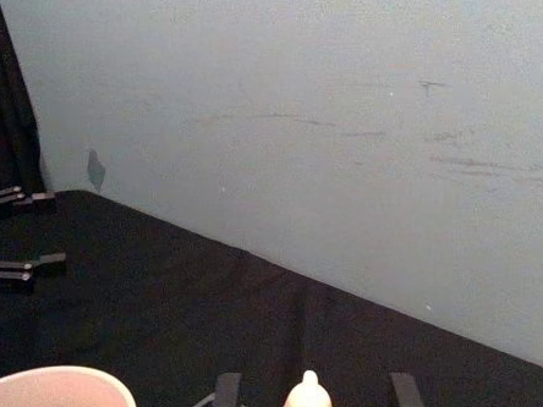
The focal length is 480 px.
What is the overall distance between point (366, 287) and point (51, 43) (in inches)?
25.78

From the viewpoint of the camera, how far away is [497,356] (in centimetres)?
38.8

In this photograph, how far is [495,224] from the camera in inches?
15.12

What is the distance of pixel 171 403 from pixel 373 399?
0.537 ft

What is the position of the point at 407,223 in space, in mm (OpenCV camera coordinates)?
(127, 19, 444)

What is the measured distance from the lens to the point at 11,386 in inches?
12.01

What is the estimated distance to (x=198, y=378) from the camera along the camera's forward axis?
0.409 meters

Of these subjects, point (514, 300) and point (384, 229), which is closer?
point (514, 300)

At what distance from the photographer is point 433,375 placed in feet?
1.245

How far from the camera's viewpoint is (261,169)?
561mm

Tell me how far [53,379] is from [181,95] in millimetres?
399

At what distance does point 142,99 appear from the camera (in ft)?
2.246

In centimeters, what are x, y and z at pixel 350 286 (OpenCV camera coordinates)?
(8.6, 9.1, 51.6)

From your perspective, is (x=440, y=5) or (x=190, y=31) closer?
(x=440, y=5)

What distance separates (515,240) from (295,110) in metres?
0.244

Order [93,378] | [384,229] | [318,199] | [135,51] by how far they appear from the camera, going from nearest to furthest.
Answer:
[93,378]
[384,229]
[318,199]
[135,51]

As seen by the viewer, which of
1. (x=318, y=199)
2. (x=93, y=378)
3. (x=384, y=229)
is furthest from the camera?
(x=318, y=199)

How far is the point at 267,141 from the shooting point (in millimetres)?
541

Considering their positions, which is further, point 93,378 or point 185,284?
point 185,284

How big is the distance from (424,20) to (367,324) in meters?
0.268

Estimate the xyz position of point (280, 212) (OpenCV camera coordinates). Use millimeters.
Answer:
(11, 11, 559)

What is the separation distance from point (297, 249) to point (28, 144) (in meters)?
0.675

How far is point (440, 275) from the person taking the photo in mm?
434
